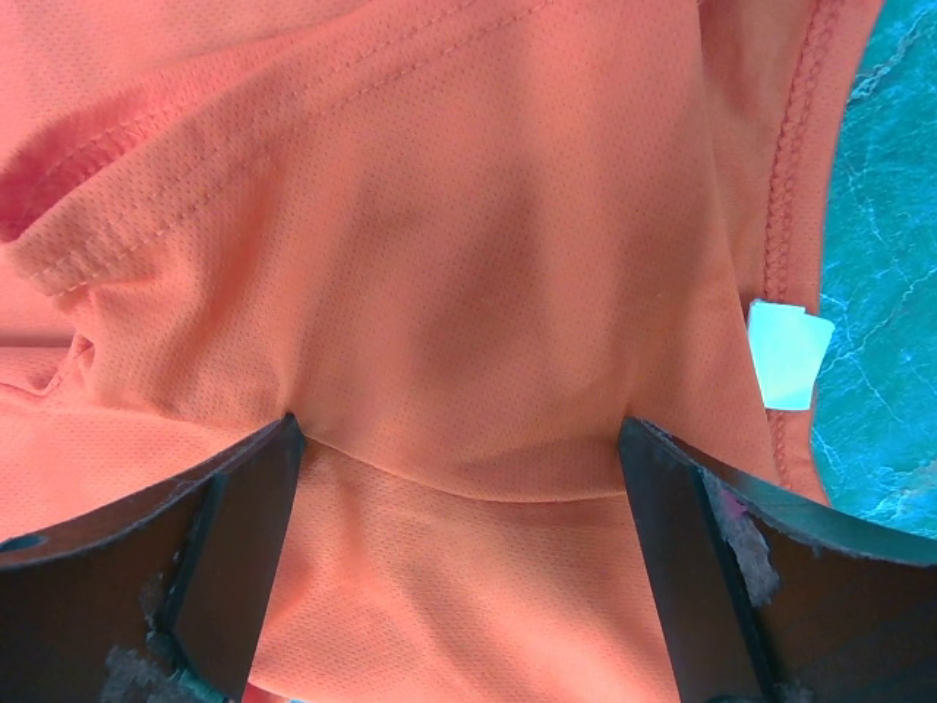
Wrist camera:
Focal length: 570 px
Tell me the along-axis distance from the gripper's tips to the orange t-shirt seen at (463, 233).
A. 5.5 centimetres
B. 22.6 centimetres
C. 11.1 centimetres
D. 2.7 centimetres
D.
